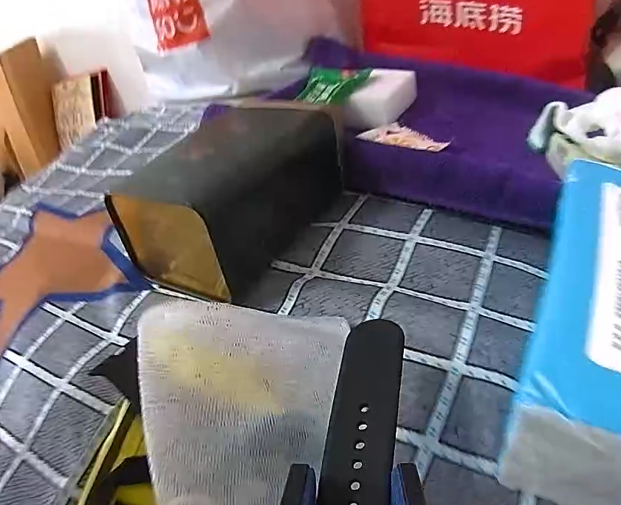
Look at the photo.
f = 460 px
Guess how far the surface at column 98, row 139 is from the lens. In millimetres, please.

The depth is 462 mm.

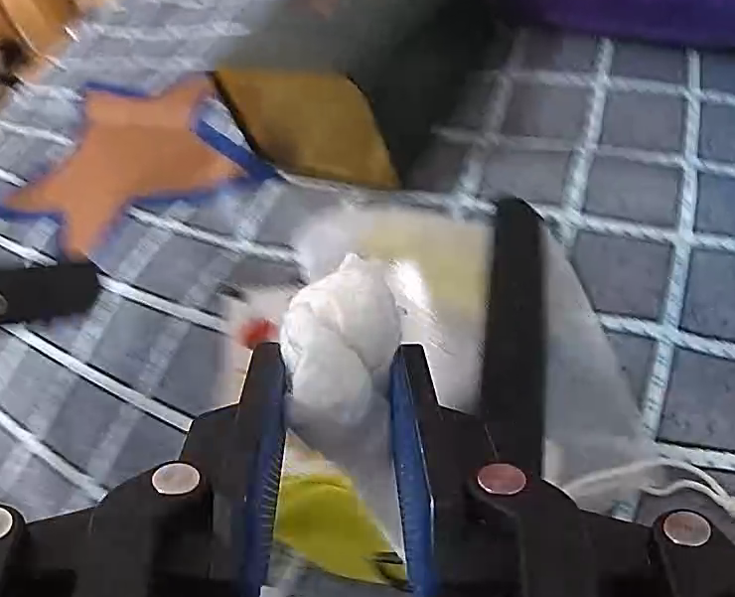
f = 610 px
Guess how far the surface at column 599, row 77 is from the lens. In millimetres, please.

The depth is 245 mm.

